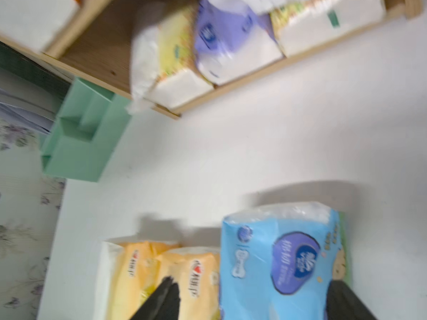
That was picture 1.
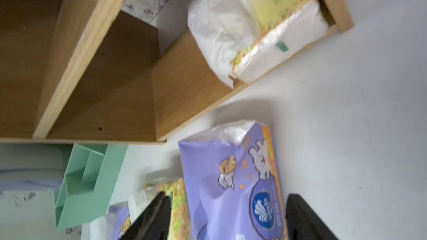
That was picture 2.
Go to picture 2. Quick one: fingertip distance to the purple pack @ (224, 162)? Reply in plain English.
The purple pack @ (224, 162) is located 83 mm from the end effector's fingertips.
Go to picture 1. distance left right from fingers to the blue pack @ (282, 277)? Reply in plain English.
Taken left-right from the claw, the blue pack @ (282, 277) is located 26 mm right.
